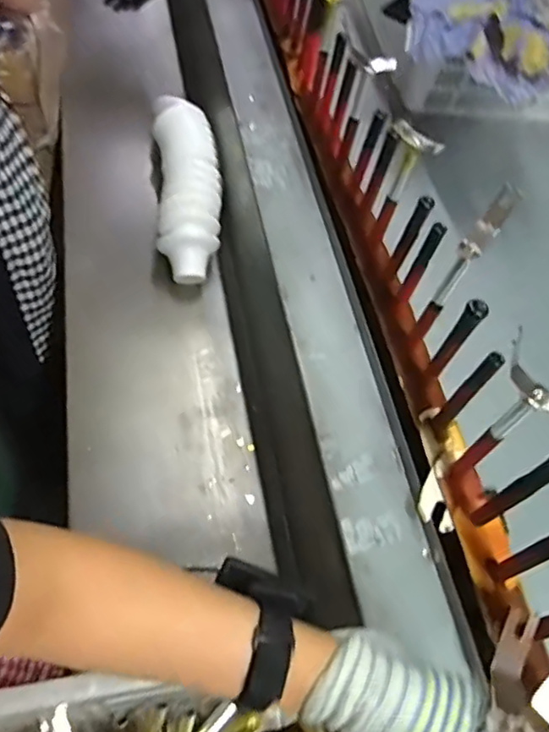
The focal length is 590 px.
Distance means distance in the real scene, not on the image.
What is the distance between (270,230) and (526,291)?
49.5cm

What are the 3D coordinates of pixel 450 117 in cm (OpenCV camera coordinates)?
(30.2, -43.0, 102.4)

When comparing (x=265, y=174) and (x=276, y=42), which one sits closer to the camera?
(x=265, y=174)

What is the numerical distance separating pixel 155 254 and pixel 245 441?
348 millimetres

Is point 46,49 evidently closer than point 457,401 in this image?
No

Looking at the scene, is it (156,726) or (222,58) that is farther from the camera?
(222,58)

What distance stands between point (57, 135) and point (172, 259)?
43.9 centimetres

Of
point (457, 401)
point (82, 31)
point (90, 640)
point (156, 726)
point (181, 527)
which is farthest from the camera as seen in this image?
point (82, 31)

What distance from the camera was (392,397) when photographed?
0.681m

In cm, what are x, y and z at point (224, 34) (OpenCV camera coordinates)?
(-9.4, -62.0, 109.4)

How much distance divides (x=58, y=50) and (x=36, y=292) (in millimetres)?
450

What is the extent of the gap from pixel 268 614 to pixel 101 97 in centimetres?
141.9

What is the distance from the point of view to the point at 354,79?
767mm

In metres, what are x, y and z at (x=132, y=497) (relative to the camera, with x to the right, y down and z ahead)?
(-0.186, 0.172, 0.764)

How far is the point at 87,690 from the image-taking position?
38.8cm

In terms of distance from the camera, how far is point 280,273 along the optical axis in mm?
759

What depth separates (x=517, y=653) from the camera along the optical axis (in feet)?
1.217

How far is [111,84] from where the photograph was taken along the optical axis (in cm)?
143.7

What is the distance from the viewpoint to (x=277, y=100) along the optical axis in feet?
3.206

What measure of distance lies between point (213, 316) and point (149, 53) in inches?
34.40

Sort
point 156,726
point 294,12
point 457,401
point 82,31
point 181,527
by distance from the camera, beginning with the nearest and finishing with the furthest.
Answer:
point 156,726 < point 457,401 < point 181,527 < point 294,12 < point 82,31

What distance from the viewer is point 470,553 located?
0.577 m

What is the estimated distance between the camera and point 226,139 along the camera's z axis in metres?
1.017
